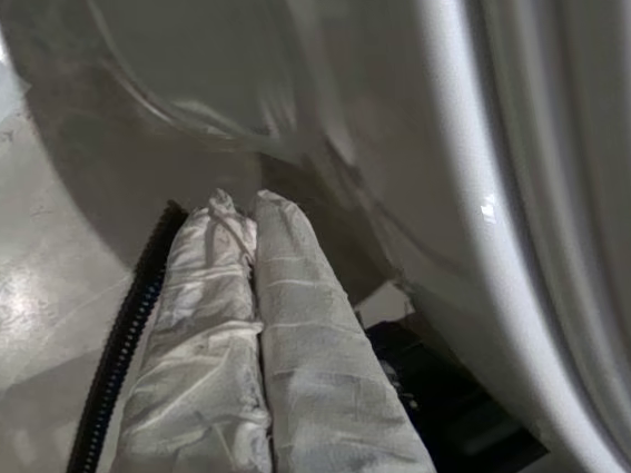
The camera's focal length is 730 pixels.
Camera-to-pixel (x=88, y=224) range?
About 20.9 inches
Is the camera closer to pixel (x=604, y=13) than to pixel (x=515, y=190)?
Yes
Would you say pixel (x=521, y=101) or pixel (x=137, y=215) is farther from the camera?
Pixel (x=137, y=215)
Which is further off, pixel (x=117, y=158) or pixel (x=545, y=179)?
Pixel (x=117, y=158)
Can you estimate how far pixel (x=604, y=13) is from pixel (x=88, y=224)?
About 17.4 inches
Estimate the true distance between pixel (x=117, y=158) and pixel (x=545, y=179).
About 16.4 inches
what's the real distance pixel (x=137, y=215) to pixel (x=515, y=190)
About 15.9 inches
